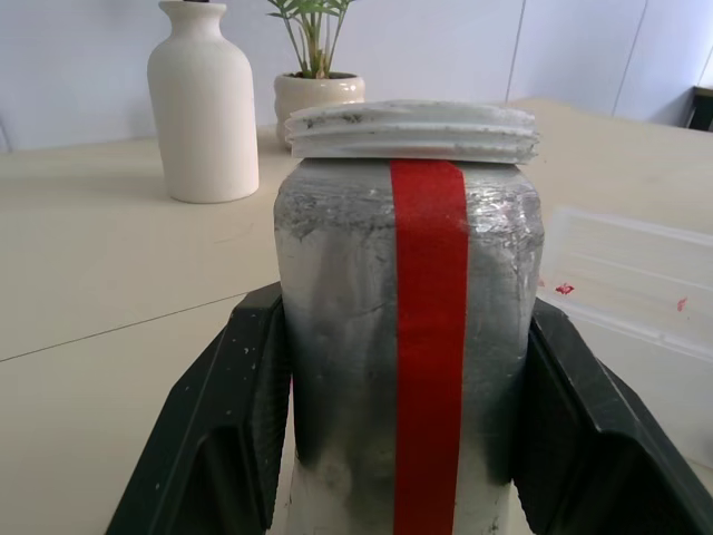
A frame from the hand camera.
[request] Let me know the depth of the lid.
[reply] around 2.5 in
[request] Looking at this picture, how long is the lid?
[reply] around 1.6 in
